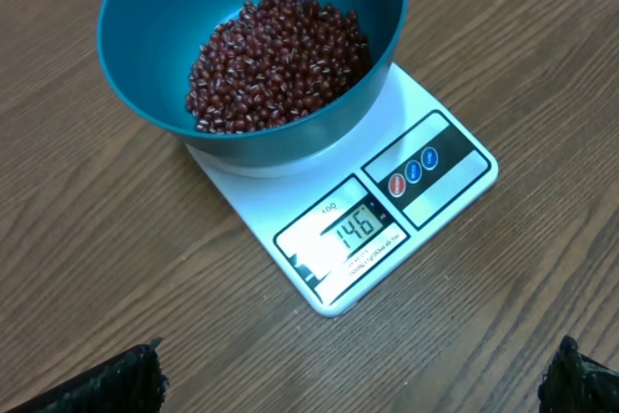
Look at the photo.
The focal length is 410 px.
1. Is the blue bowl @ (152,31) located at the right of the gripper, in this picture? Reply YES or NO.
NO
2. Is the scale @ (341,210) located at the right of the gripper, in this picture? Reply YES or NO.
NO
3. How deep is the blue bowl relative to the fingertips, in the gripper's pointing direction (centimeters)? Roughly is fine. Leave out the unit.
21
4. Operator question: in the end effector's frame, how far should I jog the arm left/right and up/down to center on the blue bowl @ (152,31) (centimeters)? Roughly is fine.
13 left, 7 up
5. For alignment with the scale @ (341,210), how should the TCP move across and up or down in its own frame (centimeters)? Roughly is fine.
1 left, 3 down
